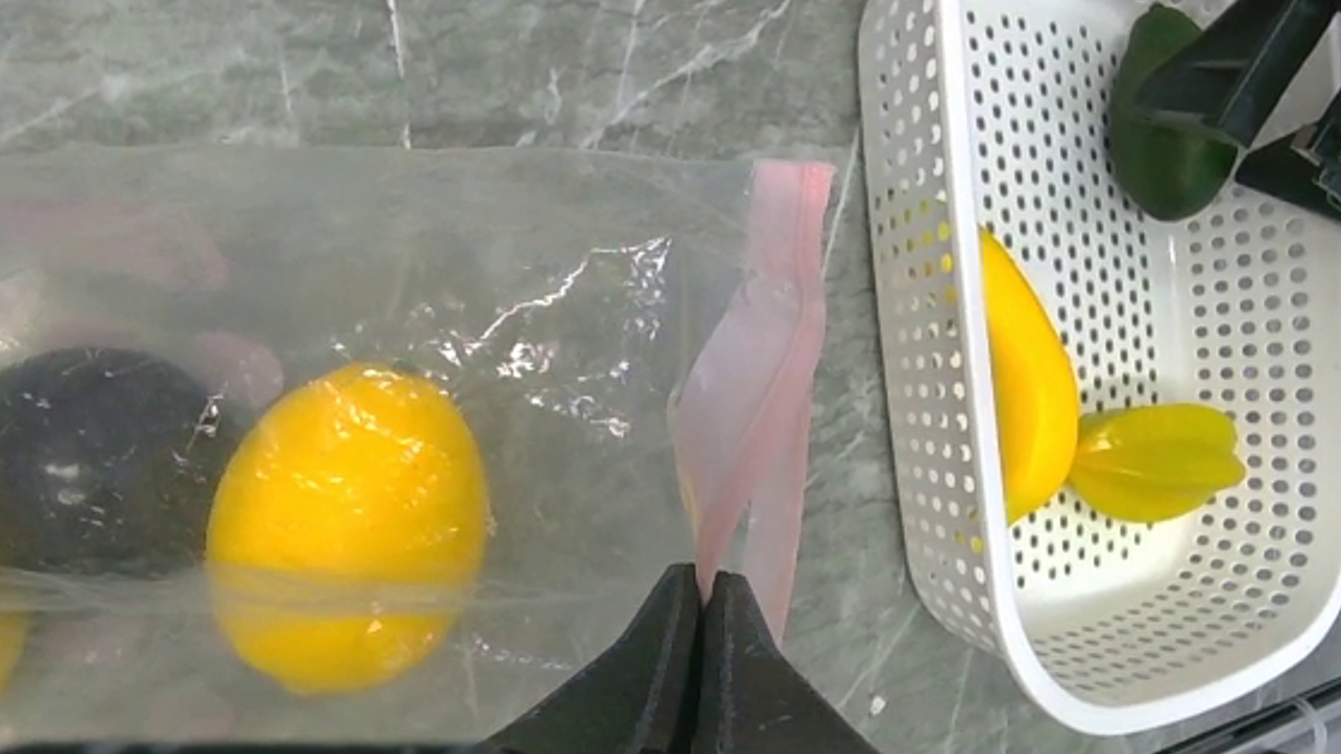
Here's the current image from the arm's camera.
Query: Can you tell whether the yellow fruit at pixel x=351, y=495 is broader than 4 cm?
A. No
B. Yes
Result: B.
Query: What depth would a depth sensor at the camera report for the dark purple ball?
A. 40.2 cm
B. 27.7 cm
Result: B.
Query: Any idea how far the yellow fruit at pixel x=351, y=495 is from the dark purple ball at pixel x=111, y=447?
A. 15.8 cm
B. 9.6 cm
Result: B.
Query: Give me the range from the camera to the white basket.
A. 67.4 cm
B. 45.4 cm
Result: B.
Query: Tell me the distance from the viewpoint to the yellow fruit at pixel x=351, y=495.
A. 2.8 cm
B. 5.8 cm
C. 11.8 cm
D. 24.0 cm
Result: D.
